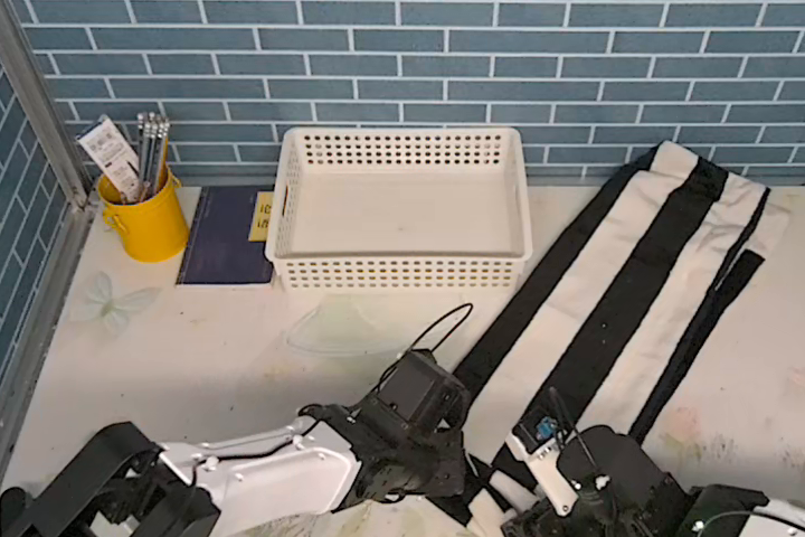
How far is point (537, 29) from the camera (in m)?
1.063
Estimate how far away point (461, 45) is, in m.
1.079
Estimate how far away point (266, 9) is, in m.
1.046
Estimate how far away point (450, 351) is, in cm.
103.5
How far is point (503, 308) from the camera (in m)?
1.078
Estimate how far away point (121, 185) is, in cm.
107.9
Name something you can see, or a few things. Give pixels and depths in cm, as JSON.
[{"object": "pens in cup", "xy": [152, 129], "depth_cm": 104.4}, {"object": "white paper tag in cup", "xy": [104, 140], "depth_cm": 105.3}, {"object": "yellow pen cup", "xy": [154, 227], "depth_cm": 108.4}, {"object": "dark blue notebook", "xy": [221, 248], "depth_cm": 113.2}, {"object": "white plastic basket", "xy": [349, 207], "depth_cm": 120.3}]
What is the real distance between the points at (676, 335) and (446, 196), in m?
0.389
